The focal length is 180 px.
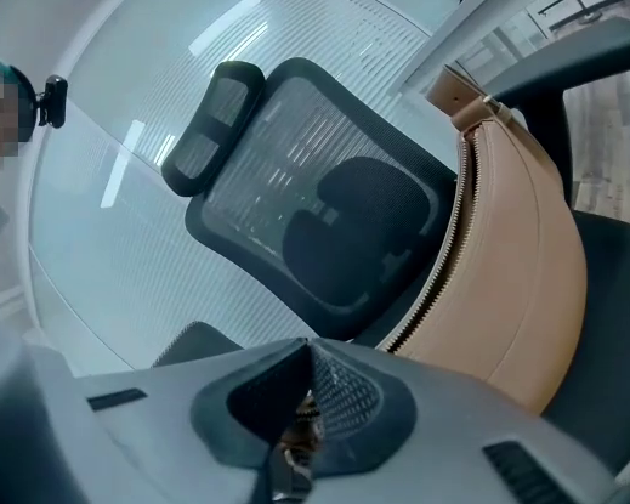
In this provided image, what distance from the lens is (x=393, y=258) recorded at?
0.364 metres

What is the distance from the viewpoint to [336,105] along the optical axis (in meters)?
0.320

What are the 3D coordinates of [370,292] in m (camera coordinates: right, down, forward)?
(0.122, 0.088, 0.388)

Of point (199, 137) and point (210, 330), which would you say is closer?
point (199, 137)

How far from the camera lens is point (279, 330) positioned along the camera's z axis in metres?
0.661

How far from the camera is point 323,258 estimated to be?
38.2cm

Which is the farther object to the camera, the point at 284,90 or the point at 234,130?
the point at 234,130

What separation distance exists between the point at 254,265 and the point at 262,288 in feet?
0.717

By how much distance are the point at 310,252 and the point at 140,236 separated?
2.187 feet

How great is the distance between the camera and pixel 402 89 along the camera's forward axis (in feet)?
1.321

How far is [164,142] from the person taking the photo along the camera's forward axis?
450mm

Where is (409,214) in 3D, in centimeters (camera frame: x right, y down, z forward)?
(18.7, -7.3, 33.5)

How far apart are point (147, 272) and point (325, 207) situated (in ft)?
2.404

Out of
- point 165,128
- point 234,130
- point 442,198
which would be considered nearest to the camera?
point 442,198

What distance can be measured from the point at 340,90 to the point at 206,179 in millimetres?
382

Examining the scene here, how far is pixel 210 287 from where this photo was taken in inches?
23.57

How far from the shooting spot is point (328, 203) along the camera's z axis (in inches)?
14.21

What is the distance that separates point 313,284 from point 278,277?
8.1 cm

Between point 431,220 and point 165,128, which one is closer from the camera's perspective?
point 431,220

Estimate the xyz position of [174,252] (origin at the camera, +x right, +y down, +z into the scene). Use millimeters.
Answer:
(-501, 3, 554)

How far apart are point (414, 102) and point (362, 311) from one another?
0.628 meters

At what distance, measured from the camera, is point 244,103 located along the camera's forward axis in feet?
1.136

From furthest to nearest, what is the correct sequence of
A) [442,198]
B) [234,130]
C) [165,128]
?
[165,128]
[234,130]
[442,198]
